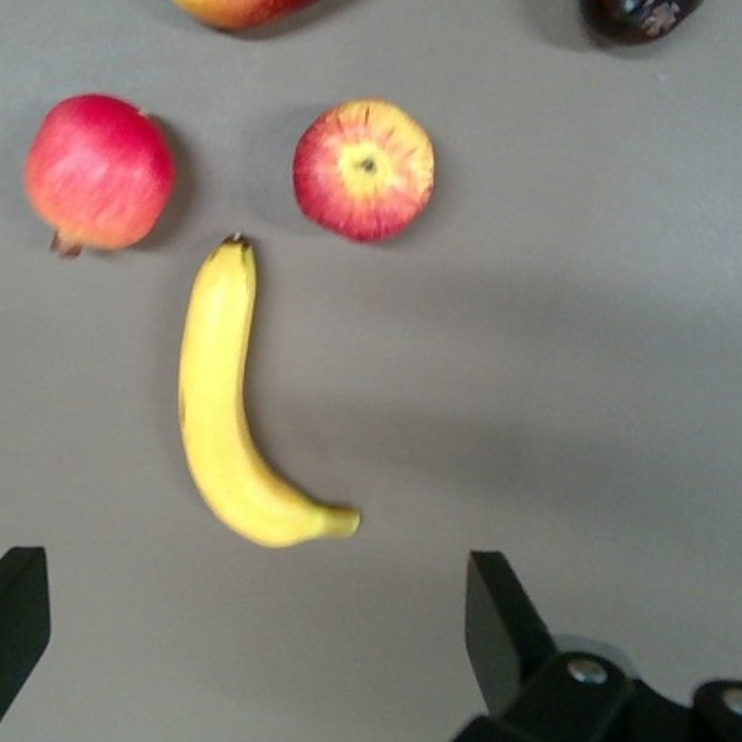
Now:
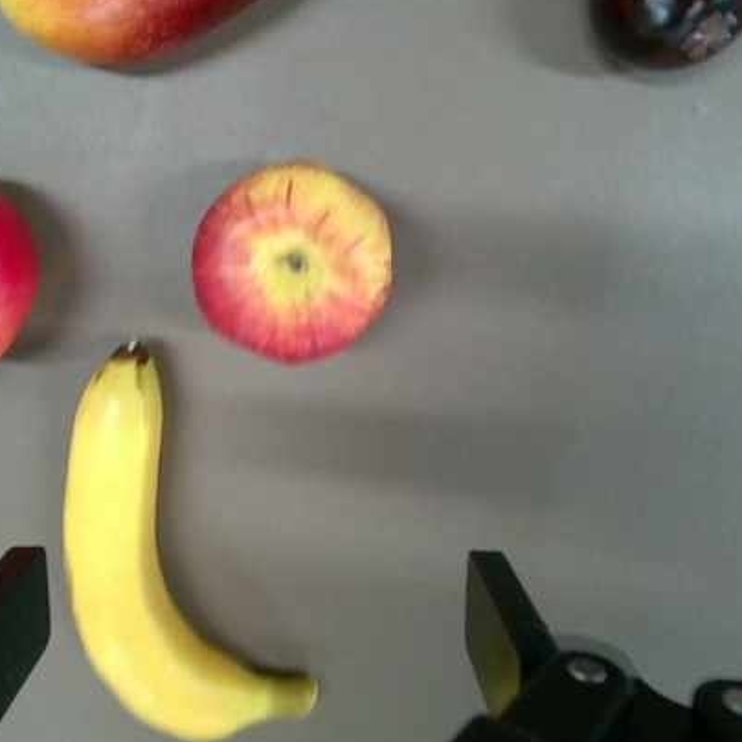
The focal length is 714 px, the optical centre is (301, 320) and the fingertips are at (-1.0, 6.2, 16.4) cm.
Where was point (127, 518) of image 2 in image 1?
[228, 364]
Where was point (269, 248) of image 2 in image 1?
[350, 154]
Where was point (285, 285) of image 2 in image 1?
[360, 181]
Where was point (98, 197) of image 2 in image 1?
[214, 129]
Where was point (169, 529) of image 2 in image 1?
[253, 380]
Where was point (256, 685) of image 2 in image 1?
[313, 510]
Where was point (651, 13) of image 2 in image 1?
[621, 2]
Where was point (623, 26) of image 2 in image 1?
[602, 12]
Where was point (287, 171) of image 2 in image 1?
[365, 102]
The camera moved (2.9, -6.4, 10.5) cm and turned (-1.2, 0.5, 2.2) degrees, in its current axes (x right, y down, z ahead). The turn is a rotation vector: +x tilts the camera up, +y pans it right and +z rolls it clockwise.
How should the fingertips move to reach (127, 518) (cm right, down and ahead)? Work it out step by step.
Same point in image 1: (228, 364)
Lens distortion: small
With the camera's turn undone = (228, 364) rotated by (1.2, -0.5, -2.2) degrees = (223, 352)
Disparity in y = 352 - 518 = -166 px
Pixels from centre = 352 - 320 = 32 px
Depth = (focal length * move down - pixels from centre * move ahead) / disparity = (714 * (-6.4) - 32 * 10.5) / (-166) = (-4569.6 - 336) / (-166) = -4905.6 / (-166) = 29.6 cm
Right of the camera = (x - centre x) * depth / focal length = (127 - 301) * 29.6 / 714 = -7.2 cm
Down from the camera = (y - centre y) * depth / focal length = (518 - 320) * 29.6 / 714 = 8.2 cm
Offset = (right, down, depth) - fingertips = (-7.2, 8.2, 29.6) - (-1.0, 6.2, 16.4) = (-6.2, 2.0, 13.2) cm
Is that point where the fingertips would close? no
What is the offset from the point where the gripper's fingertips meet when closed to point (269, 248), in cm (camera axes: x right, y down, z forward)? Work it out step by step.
Same point in image 1: (350, 154)
Lens distortion: small
With the camera's turn undone = (350, 154) rotated by (1.2, -0.5, -2.2) degrees = (337, 137)
Disparity in y = 137 - 248 = -111 px
Pixels from centre = 137 - 320 = -183 px
Depth = (focal length * move down - pixels from centre * move ahead) / disparity = (714 * (-6.4) - (-183) * 10.5) / (-111) = (-4569.6 - (-1921.5)) / (-111) = -2648.1 / (-111) = 23.9 cm
Right of the camera = (x - centre x) * depth / focal length = (269 - 301) * 23.9 / 714 = -1.1 cm
Down from the camera = (y - centre y) * depth / focal length = (248 - 320) * 23.9 / 714 = -2.4 cm
Offset = (right, down, depth) - fingertips = (-1.1, -2.4, 23.9) - (-1.0, 6.2, 16.4) = (-0.1, -8.6, 7.5) cm
Is that point where the fingertips would close? no
